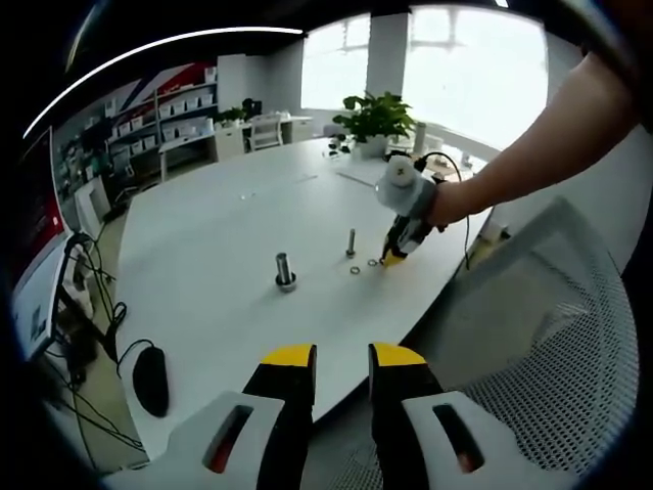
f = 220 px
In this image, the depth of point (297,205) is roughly 0.601 m.
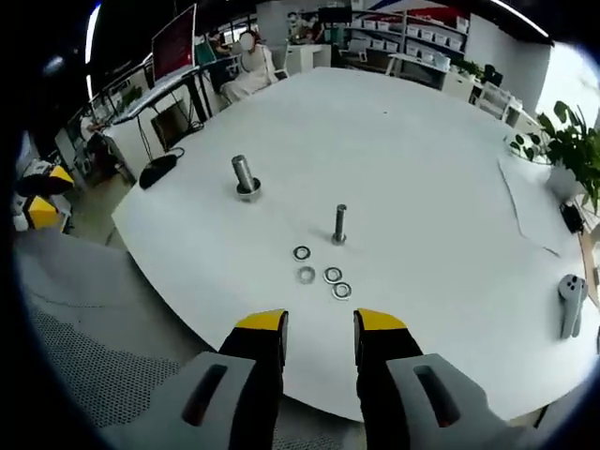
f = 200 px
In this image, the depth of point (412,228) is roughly 0.232 m.
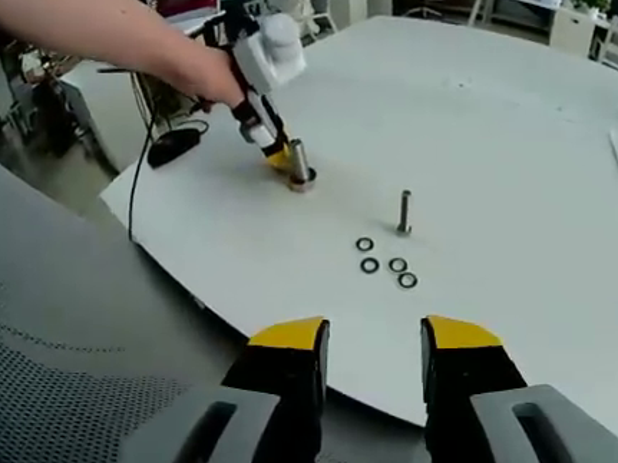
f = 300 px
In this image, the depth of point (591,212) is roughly 0.266 m.
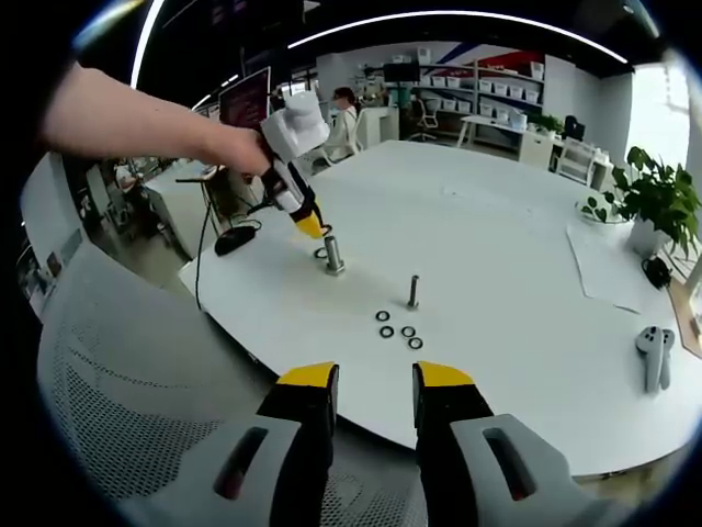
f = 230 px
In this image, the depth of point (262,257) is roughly 0.447 m.
